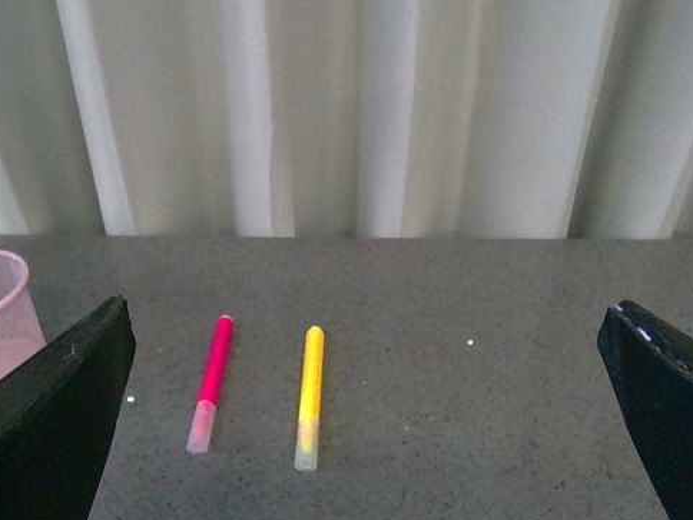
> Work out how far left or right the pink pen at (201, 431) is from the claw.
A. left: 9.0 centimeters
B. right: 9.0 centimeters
A. left: 9.0 centimeters
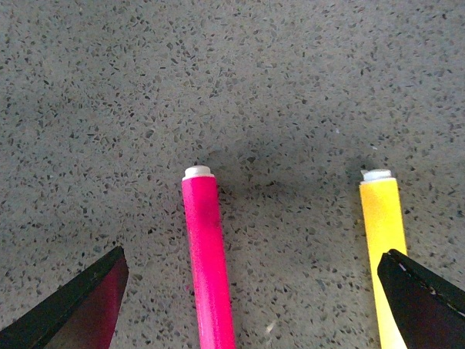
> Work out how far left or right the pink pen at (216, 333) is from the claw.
left: 1.0 centimeters
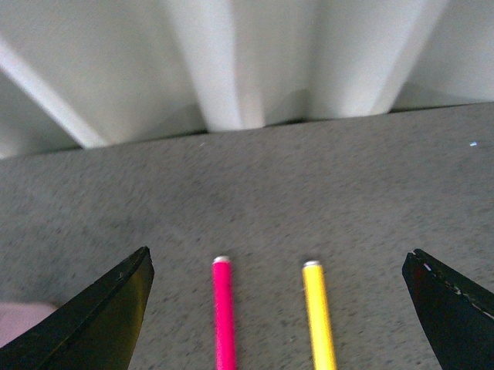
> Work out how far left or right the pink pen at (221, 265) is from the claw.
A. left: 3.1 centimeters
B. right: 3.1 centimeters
A. left: 3.1 centimeters
